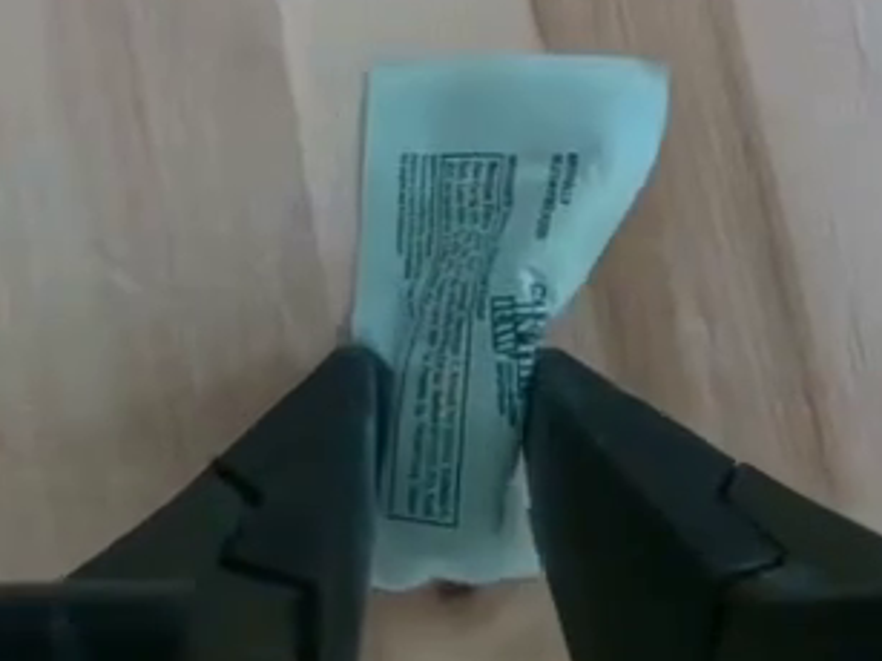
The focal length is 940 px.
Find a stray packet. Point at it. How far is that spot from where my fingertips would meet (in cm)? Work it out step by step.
Where the fingertips would meet: pixel (470, 399), depth ~ 10.9 cm
Stray packet: pixel (509, 139), depth ~ 10.6 cm
Forward = object depth - fingertip depth = 10.6 - 10.9 = -0.3 cm
Right of the fingertips ~ 0.4 cm
Down from the fingertips ~ -3.0 cm
Total distance = sqrt(forward**2 + right**2 + down**2) = sqrt((-0.3)**2 + 0.4**2 + (-3.0)**2) = 3.0 cm
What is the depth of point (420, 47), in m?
0.111
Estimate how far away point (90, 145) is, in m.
0.110
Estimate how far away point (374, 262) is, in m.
0.109
